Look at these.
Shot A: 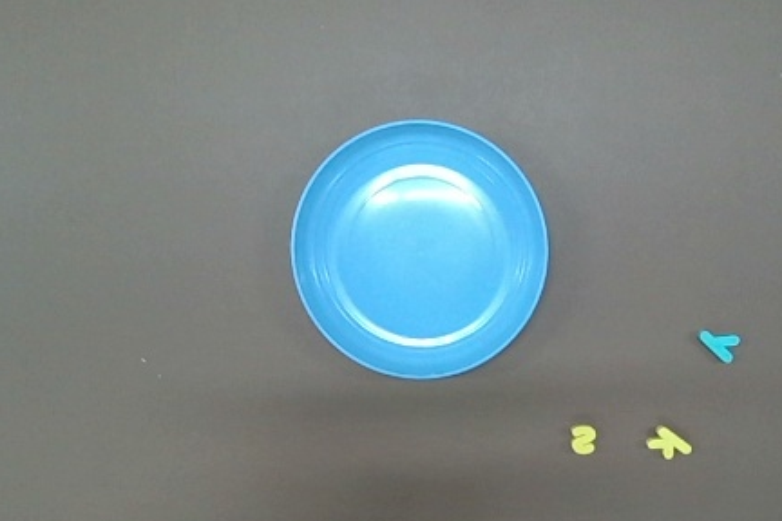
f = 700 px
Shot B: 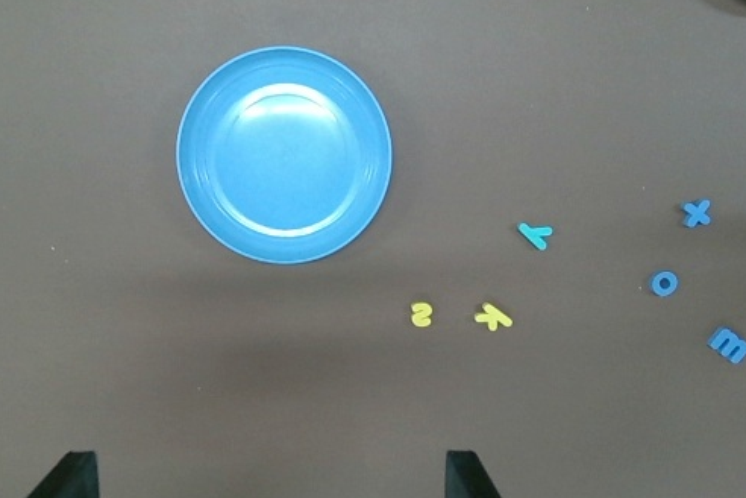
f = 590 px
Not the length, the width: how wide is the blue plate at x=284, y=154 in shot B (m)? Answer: Looks like 0.198 m.
